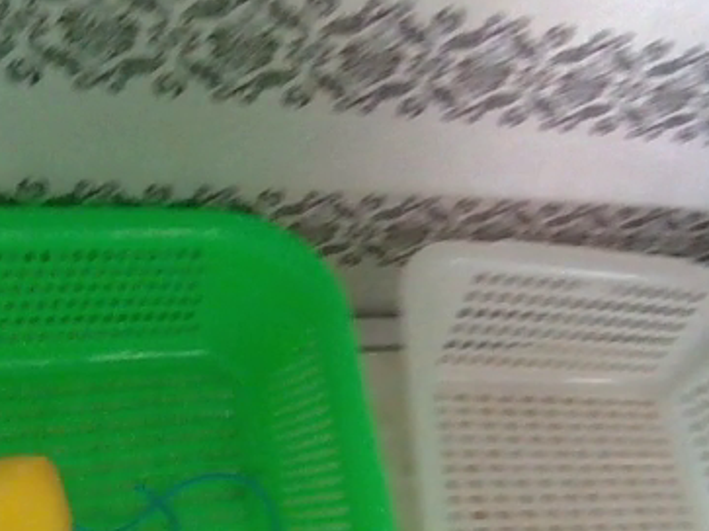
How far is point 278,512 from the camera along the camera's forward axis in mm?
419

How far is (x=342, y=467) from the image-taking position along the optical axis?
1.198ft

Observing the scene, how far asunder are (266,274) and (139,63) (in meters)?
0.130

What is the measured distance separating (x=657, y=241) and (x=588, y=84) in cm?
18.9

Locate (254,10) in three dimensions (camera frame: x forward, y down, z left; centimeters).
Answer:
(33.1, -11.0, 4.3)

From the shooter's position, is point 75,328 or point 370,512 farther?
point 75,328

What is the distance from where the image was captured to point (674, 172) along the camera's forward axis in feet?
1.553

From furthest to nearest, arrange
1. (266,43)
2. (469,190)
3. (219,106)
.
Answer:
(469,190) → (219,106) → (266,43)

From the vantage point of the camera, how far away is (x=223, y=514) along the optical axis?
1.386ft

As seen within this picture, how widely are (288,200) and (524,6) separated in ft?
0.559

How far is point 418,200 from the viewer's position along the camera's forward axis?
1.501 feet

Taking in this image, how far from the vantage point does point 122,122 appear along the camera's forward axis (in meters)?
0.374

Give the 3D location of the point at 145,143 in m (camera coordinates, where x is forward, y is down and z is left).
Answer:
(0.388, -0.060, 0.102)

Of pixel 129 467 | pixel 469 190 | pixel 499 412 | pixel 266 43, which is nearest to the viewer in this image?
pixel 266 43

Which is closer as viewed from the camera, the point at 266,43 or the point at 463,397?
the point at 266,43

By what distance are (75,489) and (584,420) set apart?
311 mm

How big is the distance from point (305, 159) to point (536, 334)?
0.624ft

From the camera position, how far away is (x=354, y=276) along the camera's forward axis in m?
0.513

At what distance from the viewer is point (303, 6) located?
1.090 ft

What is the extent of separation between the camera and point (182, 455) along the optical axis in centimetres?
43.6

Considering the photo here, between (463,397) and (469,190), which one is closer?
(469,190)

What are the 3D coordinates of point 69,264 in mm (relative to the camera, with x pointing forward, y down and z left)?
(407, -1, 143)

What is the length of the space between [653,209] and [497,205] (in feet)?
0.390
